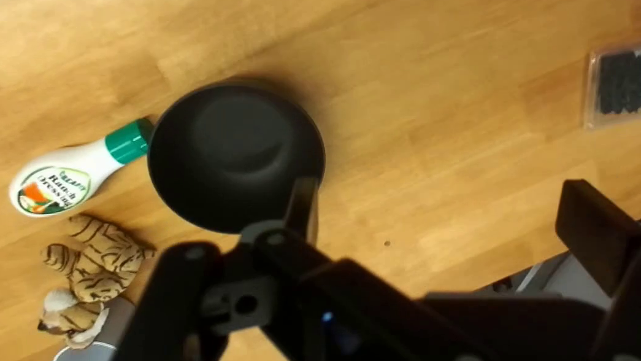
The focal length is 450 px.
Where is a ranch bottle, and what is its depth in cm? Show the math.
Location: (57, 181)
Endpoints: (74, 146), (93, 193)
Size in pixels = sqrt((93 - 74)^2 + (193 - 146)^2) = 51 px
Physical size ≈ 5.1 cm
Distance from the camera = focal length * physical size / size in pixels = 450 * 5.1 / 51 = 45.0 cm
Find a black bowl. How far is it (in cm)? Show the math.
Location: (235, 145)
Endpoints: (176, 213), (287, 100)
Size in pixels = sqrt((287 - 176)^2 + (213 - 100)^2) = 158 px
Physical size ≈ 16.0 cm
Distance from the camera = focal length * physical size / size in pixels = 450 * 16.0 / 158 = 45.6 cm
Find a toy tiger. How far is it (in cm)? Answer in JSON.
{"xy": [98, 270], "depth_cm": 47.3}
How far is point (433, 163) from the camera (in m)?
0.561
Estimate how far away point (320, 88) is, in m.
0.492
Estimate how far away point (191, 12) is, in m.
0.437
